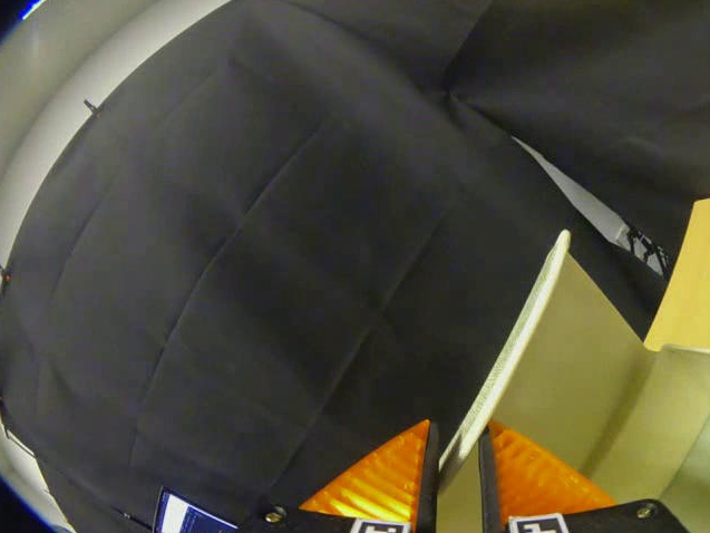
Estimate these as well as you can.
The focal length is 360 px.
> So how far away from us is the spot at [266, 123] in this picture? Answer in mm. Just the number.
777
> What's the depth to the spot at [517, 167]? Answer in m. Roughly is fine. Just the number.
0.75
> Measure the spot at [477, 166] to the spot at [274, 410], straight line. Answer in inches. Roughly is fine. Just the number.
30
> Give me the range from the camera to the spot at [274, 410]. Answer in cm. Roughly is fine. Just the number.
74
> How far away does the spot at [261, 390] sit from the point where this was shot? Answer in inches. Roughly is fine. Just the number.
29
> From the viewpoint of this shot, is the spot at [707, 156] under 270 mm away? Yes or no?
no
